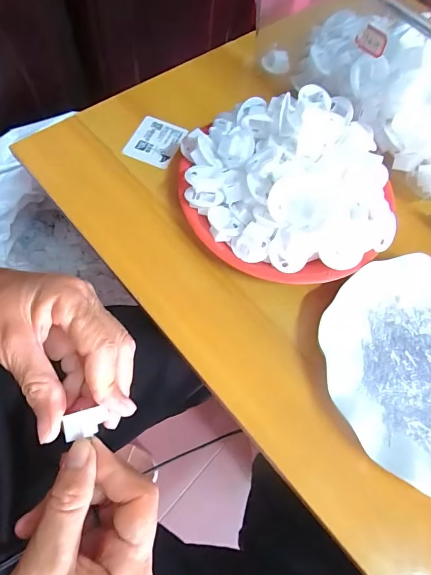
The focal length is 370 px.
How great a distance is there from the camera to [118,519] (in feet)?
0.63

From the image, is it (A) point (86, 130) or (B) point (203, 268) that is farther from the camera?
(A) point (86, 130)

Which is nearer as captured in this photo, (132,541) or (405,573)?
(132,541)

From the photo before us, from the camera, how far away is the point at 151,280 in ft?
1.05

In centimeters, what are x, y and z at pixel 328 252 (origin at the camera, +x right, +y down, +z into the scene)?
(9.2, -2.8, 30.4)

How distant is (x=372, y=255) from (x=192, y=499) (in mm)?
539

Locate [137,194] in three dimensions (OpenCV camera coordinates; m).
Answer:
(-0.075, -0.090, 0.360)

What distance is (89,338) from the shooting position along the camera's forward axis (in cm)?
21.2

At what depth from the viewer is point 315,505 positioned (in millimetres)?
265

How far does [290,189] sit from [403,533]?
0.866ft

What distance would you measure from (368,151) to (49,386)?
0.32 meters

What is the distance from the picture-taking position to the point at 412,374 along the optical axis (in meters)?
0.29

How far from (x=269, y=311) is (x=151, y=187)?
0.548ft

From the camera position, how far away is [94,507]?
21.9 centimetres

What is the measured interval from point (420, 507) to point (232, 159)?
1.002 ft

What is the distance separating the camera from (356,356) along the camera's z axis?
0.965 ft

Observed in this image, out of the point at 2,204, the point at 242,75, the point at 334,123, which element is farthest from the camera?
the point at 2,204

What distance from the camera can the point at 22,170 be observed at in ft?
1.88

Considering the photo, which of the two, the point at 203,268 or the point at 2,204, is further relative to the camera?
the point at 2,204

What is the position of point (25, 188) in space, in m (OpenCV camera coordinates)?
(-0.298, -0.156, 0.583)

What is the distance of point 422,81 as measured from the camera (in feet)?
1.12

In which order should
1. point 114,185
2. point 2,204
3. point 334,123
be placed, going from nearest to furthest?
1. point 334,123
2. point 114,185
3. point 2,204

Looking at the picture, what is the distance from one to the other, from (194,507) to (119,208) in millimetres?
536
